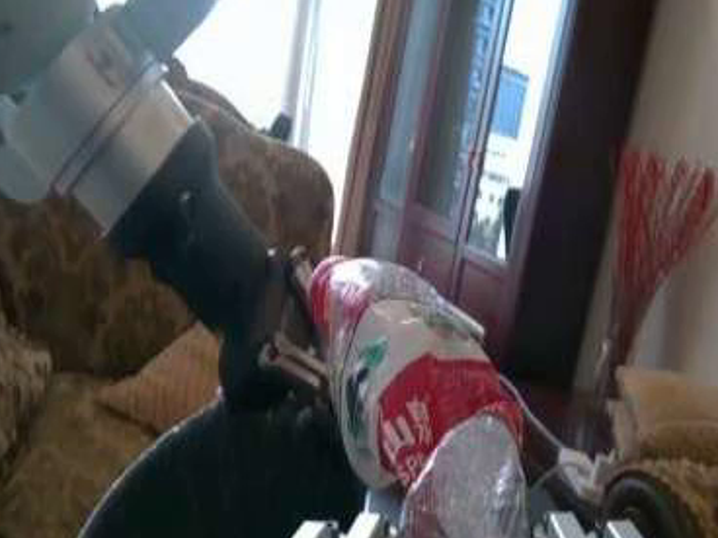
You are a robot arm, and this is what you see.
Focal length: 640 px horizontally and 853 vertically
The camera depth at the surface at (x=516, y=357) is 2.56 metres.
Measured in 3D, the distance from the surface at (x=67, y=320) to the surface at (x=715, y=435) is 1.67 metres.
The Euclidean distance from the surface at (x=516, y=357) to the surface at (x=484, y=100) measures 0.90 metres.
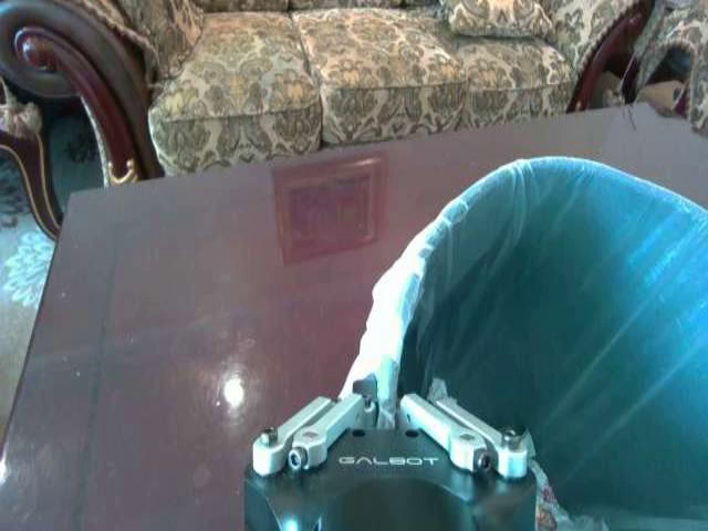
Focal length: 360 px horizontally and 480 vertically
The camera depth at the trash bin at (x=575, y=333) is 0.26 metres.
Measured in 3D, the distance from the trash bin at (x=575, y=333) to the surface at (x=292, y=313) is 0.42 metres.
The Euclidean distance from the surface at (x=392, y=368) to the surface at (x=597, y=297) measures 0.17 metres.
